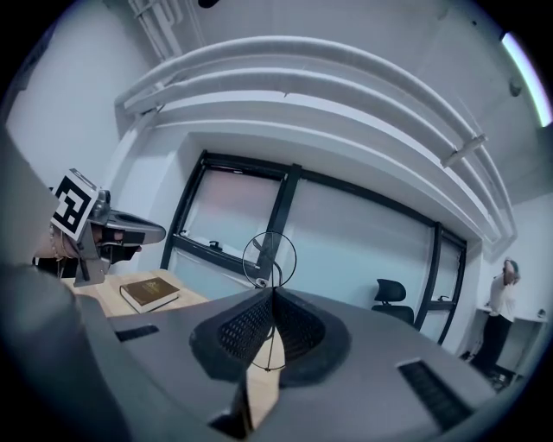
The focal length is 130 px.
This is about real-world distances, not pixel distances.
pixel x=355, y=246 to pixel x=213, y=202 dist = 123.2cm.
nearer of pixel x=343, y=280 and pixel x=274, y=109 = Pixel x=274, y=109.
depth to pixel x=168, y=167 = 77.2cm.
